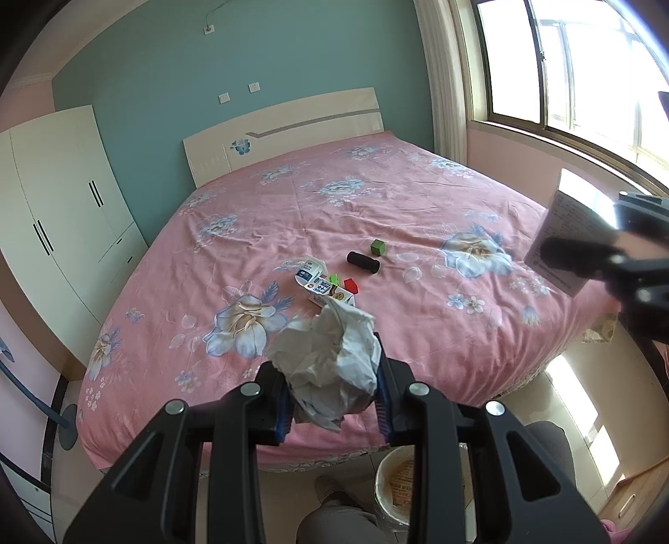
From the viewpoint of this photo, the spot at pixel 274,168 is 1737 mm away.
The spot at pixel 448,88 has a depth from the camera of 1534 mm.
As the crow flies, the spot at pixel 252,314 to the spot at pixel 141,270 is 801 mm.
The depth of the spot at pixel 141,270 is 942 mm.
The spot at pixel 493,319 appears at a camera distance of 447 mm.
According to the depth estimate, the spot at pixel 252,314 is 591 mm from the camera.
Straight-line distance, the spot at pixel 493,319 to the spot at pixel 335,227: 581 mm.
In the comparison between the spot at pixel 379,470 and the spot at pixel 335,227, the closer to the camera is the spot at pixel 379,470.
